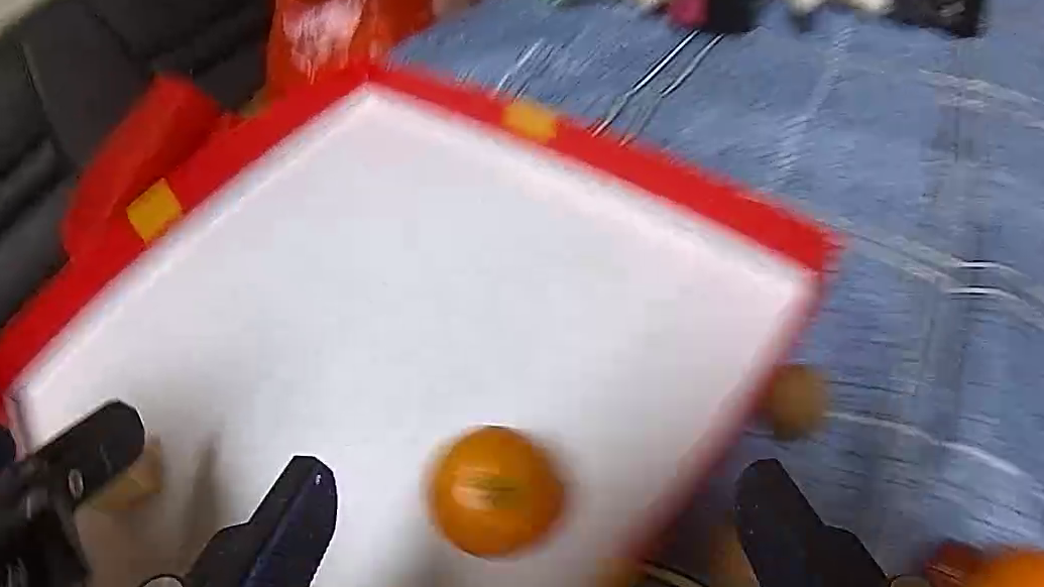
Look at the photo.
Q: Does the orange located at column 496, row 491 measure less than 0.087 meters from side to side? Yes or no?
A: Yes.
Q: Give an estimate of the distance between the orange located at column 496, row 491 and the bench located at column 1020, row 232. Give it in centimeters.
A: 22.9
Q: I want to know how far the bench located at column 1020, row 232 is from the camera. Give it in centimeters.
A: 19.8
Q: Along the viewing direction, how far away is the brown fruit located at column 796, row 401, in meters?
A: 0.158
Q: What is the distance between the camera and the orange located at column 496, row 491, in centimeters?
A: 14.5
